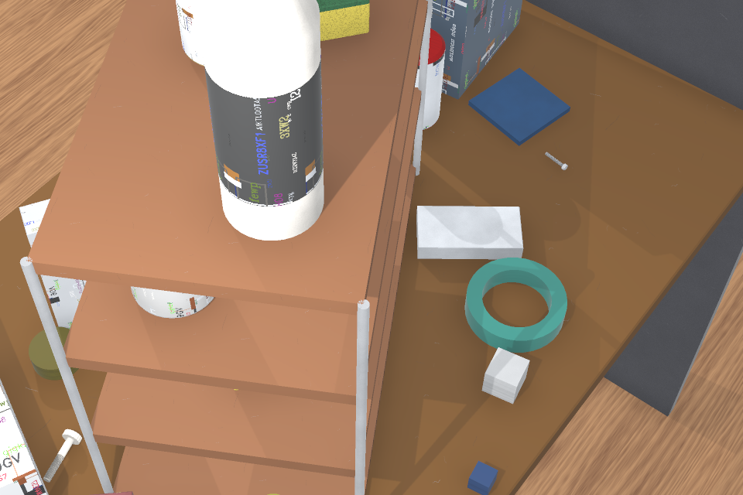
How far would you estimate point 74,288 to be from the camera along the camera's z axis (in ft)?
4.144

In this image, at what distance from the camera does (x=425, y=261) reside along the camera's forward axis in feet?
4.532

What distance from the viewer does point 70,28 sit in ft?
8.629

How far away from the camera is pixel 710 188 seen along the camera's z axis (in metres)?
1.453

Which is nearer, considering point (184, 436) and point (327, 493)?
point (184, 436)

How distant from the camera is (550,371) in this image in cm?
129.8

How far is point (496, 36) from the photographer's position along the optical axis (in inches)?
61.24

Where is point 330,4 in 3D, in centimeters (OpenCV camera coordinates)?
(-3.3, -19.7, 98.2)

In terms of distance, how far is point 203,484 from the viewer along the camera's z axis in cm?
119.6

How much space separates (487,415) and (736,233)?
1.974 ft

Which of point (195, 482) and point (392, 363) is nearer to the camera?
point (195, 482)

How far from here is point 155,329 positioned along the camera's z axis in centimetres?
99.4

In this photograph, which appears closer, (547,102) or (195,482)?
(195,482)

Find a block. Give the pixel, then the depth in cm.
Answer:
(482, 479), 119.8 cm

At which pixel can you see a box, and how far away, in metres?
[468, 232], 1.379 metres

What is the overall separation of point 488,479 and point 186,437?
0.309m

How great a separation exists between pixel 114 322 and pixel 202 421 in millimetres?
145

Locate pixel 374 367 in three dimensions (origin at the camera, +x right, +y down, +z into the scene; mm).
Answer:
(3, 112, 1128)

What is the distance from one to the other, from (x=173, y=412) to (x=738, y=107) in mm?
841
